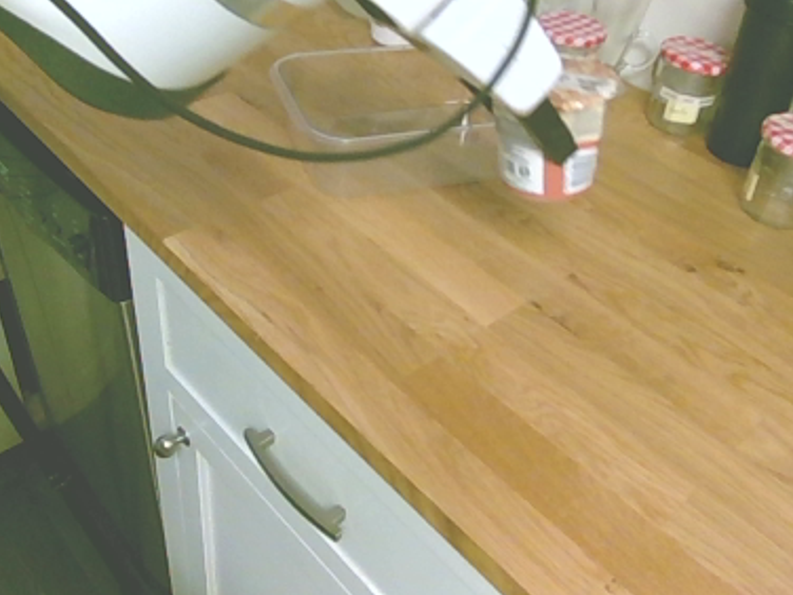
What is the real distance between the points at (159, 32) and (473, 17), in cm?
15.7
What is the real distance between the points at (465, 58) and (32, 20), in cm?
20.6
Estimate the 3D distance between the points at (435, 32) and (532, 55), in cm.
5.7
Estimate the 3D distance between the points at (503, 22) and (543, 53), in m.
0.031
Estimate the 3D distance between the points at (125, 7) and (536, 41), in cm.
20.8
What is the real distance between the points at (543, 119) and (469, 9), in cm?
13.9
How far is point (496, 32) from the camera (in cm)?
43.2
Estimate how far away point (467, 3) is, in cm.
42.3
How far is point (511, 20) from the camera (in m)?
0.432
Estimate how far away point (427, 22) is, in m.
0.425
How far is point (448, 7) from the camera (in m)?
0.423
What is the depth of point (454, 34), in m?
0.426
